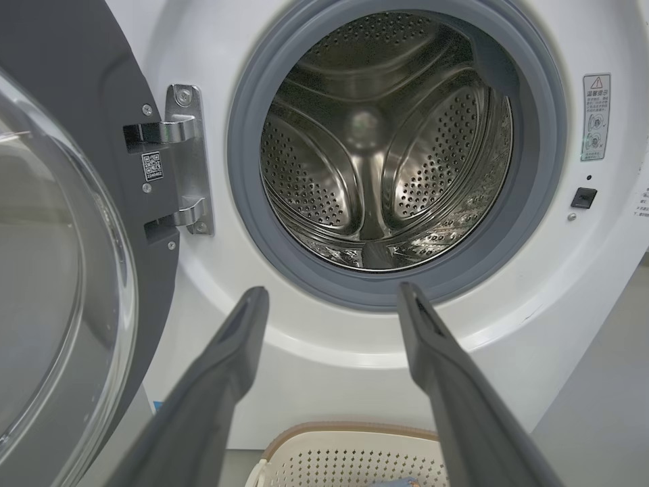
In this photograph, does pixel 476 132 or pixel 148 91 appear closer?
pixel 148 91

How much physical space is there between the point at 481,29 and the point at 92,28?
0.894 ft

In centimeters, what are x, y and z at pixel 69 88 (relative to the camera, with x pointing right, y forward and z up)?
(-14.4, 18.7, 8.7)

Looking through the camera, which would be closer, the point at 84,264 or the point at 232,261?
the point at 84,264

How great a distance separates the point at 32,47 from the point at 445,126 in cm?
59.1

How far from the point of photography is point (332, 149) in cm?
62.4

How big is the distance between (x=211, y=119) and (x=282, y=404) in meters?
0.375

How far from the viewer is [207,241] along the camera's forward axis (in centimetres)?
35.8

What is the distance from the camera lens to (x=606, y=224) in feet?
1.084

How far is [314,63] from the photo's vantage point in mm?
548

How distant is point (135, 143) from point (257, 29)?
0.422ft

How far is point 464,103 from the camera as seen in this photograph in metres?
0.581

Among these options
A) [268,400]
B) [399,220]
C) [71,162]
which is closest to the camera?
[71,162]

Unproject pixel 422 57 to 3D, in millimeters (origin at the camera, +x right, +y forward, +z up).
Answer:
(161, 527, 306)

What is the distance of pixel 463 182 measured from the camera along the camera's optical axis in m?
0.654

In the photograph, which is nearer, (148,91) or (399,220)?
(148,91)

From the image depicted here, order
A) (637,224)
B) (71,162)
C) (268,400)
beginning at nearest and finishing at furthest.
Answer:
(71,162) → (637,224) → (268,400)

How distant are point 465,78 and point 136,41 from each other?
506 millimetres

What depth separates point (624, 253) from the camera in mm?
338

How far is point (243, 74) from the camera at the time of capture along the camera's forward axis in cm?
27.7

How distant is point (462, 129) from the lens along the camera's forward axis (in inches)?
23.94

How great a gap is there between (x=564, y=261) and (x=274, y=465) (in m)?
0.423

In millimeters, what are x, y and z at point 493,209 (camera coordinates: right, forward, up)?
(200, 382, 40)
